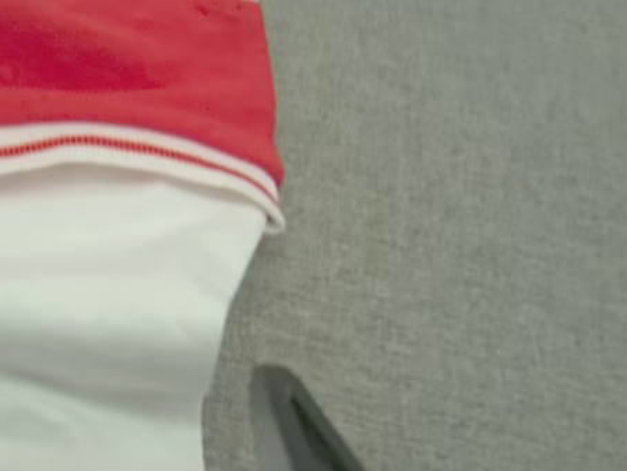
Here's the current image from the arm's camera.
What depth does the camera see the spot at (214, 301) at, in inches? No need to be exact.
around 5 in
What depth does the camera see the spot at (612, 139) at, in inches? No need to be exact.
around 9 in
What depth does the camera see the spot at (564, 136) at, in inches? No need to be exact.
around 9 in
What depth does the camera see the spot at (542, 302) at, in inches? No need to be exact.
around 7 in
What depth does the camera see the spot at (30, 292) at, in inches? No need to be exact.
around 4 in
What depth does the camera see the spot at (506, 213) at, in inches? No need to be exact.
around 8 in
